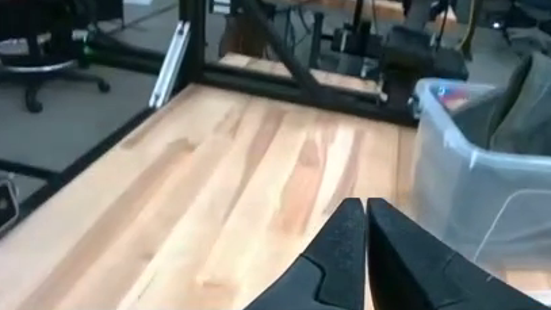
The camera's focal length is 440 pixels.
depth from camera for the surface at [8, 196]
about 447mm
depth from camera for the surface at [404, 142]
about 689mm
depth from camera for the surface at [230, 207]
about 515mm
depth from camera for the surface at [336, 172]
about 597mm
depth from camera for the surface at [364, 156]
about 640mm
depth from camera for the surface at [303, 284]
about 65mm
